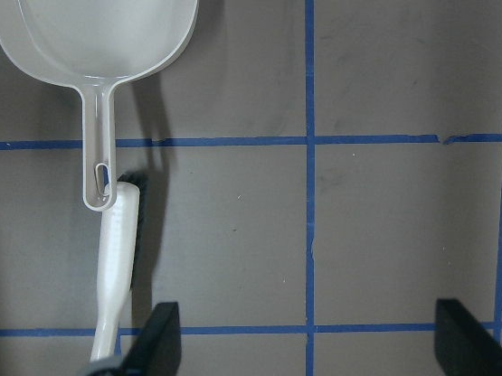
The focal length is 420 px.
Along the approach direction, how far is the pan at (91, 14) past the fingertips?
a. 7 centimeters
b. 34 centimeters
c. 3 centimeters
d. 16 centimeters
b.
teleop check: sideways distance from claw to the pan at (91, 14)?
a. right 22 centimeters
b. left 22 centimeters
b.
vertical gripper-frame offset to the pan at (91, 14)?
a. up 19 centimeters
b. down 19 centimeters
a.
